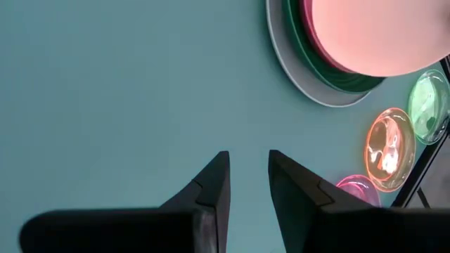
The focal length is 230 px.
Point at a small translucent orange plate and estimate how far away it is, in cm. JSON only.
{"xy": [389, 150], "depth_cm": 43.5}
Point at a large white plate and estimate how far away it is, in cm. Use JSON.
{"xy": [330, 98], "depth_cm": 34.2}
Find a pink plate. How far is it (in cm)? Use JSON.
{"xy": [383, 36], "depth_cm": 30.4}
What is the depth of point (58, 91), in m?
0.204
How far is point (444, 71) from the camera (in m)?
0.514
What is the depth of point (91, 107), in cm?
21.6
